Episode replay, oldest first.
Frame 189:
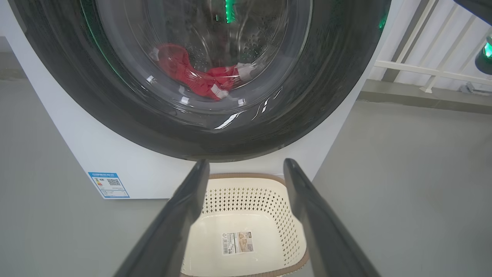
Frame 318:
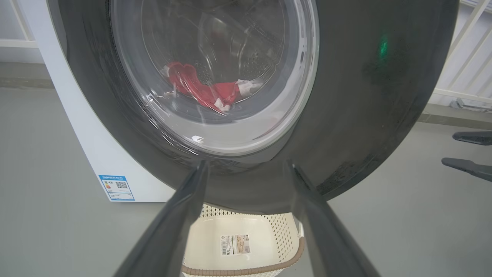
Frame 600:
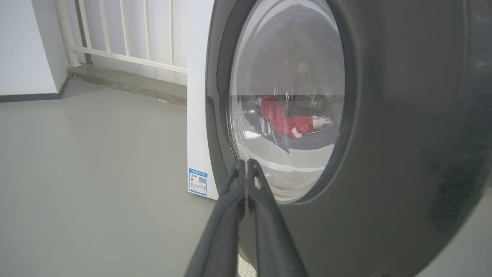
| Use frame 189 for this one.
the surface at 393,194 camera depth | 70 cm |
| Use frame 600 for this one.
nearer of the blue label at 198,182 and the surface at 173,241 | The surface at 173,241 |
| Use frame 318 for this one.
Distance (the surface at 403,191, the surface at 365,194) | 23 cm |
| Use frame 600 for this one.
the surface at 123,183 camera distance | 61 cm |
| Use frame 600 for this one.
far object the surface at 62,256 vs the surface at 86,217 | The surface at 86,217 |
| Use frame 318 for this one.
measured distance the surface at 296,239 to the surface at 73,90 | 56 cm |
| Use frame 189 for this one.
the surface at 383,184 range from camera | 72 cm |
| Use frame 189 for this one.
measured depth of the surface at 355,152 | 84 cm |
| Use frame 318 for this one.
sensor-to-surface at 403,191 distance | 81 cm |
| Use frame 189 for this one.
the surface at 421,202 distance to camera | 69 cm |
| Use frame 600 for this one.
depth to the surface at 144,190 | 60 cm |
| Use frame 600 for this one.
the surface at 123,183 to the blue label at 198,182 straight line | 25 cm |
